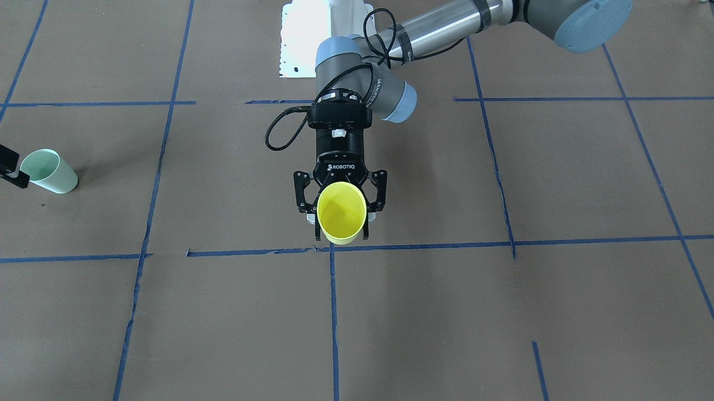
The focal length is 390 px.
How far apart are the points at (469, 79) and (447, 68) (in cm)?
6.9
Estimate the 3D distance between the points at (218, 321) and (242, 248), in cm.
15.4
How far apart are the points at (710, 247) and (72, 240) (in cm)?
141.4
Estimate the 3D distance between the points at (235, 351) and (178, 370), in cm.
10.7
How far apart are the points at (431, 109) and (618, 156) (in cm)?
48.1
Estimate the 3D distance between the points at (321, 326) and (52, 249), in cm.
59.1
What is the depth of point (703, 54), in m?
1.127
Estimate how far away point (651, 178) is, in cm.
94.7
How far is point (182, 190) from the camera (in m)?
0.878
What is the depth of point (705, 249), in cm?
87.7
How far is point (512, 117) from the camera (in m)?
1.008
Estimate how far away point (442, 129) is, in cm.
97.5
